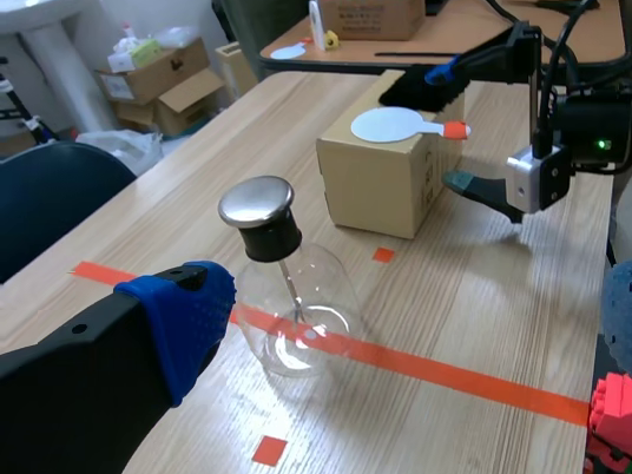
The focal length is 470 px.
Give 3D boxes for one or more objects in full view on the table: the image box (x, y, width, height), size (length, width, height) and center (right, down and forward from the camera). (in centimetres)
- clear glass bottle: [218, 176, 145, 200]; [8.3, 6.0, 15.4]; [-1.9, 4.1, 34.8] cm

